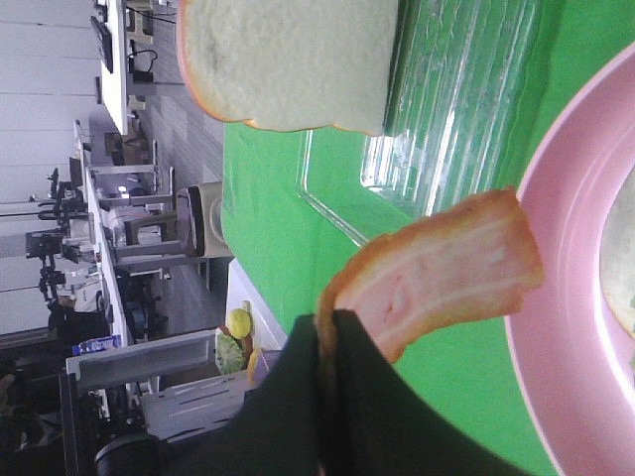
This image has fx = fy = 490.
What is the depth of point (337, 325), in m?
0.108
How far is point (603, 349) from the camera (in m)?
0.203
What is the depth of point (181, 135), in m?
3.715
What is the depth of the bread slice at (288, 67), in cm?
30.6
